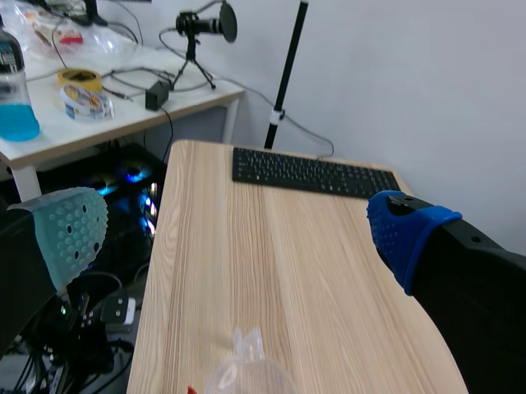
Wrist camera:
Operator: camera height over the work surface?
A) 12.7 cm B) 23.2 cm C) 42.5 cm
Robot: C) 42.5 cm
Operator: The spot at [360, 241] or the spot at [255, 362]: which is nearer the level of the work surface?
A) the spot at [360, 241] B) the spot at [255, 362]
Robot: A) the spot at [360, 241]
